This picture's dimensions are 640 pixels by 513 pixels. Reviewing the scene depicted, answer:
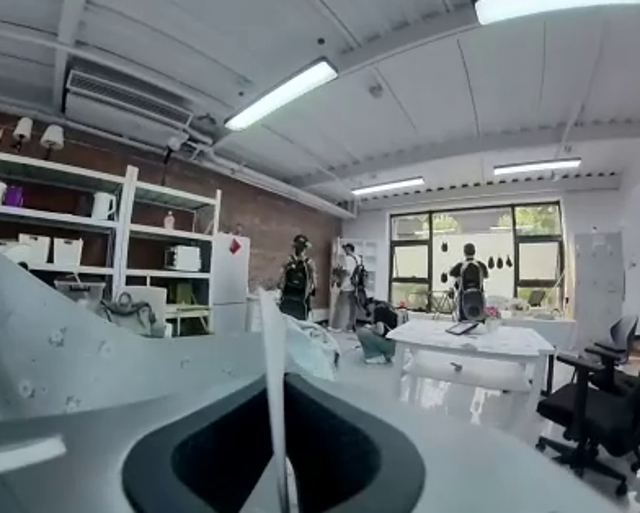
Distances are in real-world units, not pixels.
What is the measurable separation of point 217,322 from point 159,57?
2931mm

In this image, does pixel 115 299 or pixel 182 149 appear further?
pixel 182 149

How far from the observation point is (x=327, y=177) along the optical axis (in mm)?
4395

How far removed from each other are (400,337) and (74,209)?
3.27 metres

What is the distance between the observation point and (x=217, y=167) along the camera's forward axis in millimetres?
3254

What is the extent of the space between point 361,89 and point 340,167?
194.5cm

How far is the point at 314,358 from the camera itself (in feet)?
3.21

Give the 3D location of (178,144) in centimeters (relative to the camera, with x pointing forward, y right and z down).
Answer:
(238.8, -157.3, -129.4)

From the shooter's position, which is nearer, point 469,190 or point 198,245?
point 198,245

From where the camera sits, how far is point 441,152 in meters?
3.27

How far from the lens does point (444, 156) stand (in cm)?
324.3

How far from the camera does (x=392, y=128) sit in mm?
2987

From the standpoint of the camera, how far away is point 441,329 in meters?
1.46

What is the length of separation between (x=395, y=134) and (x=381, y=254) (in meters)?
3.05

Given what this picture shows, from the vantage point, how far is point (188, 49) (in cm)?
159.4

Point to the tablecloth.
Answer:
(193,363)

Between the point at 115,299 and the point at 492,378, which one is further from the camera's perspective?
the point at 115,299

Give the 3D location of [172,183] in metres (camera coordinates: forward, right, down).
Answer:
(2.924, -1.987, -1.010)
